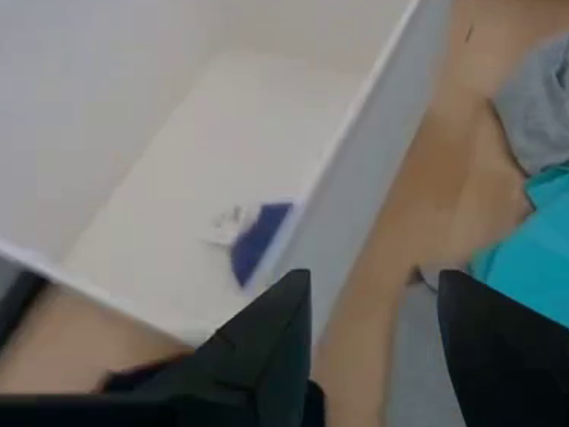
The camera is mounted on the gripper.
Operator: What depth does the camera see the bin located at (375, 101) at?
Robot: 27.3cm
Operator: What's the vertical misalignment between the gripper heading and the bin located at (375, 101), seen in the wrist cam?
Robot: 1.9cm up
